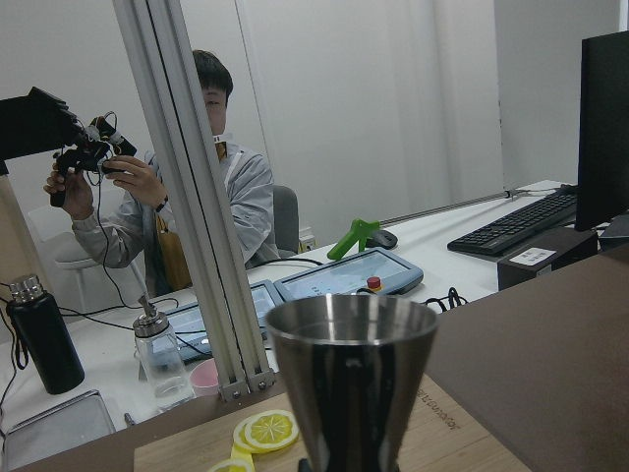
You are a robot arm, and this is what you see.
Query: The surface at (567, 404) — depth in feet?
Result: The photo places the surface at (567, 404) at a depth of 1.5 feet.
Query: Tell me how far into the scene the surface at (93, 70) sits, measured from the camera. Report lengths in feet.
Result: The surface at (93, 70) has a depth from the camera of 7.0 feet.
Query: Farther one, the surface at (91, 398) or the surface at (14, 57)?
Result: Measured from the camera, the farther of the surface at (91, 398) and the surface at (14, 57) is the surface at (14, 57).
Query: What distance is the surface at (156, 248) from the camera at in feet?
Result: The camera is separated from the surface at (156, 248) by 4.5 feet.
